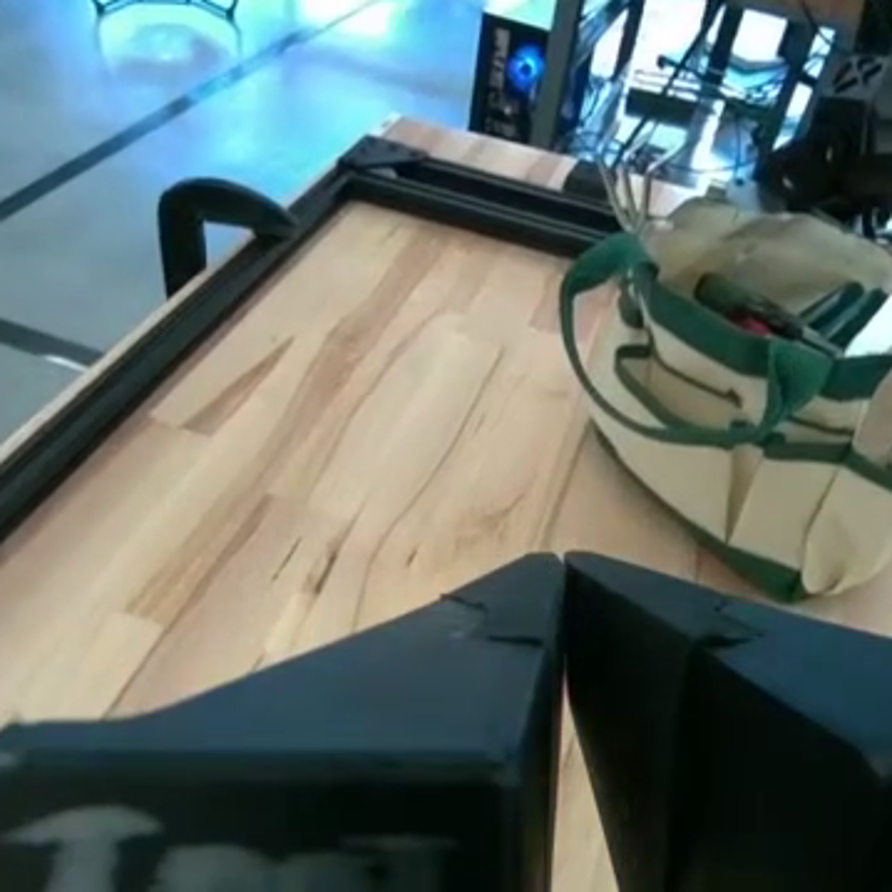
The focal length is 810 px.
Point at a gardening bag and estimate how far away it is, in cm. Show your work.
Position in the image: (729, 406)
Opposite edges: (688, 522), (830, 226)
Size in the image = √((830 - 688)² + (522 - 226)²) = 328 px
Real size ≈ 16.3 cm
Depth = focal length × real size / size in the image = 810 × 16.3 / 328 = 40.3 cm
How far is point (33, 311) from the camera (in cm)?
185.7
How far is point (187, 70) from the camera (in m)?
3.018
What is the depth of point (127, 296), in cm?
194.4
